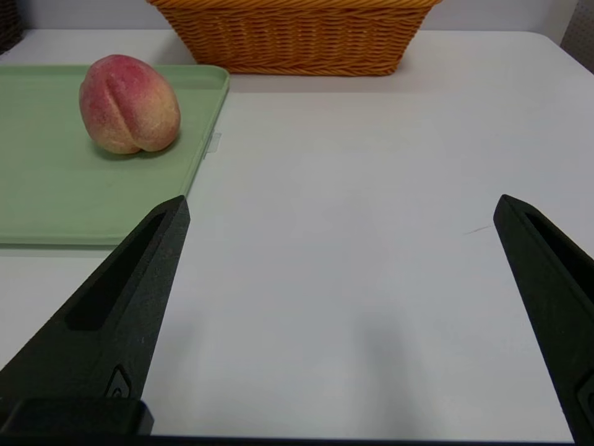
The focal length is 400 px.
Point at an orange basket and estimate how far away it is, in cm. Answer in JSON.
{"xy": [293, 37], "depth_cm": 41.0}
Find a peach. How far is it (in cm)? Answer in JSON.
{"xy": [129, 104], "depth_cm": 28.7}
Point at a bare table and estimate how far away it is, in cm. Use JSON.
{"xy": [370, 186], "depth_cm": 30.2}
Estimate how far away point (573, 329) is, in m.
0.080
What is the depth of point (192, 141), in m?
0.345
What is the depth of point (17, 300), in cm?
22.6
